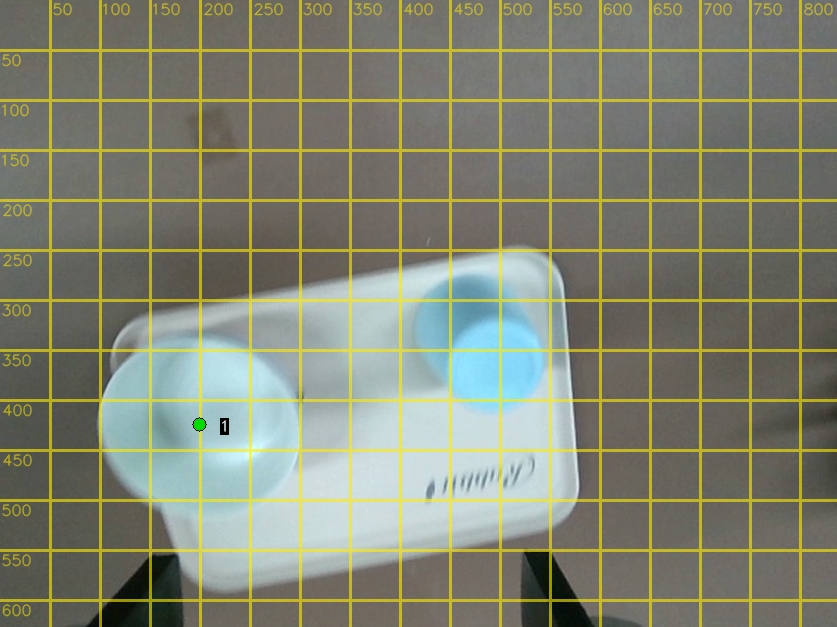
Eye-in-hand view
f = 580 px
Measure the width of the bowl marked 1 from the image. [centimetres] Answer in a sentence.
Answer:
The true width of the bowl marked 1 is 12.0cm.
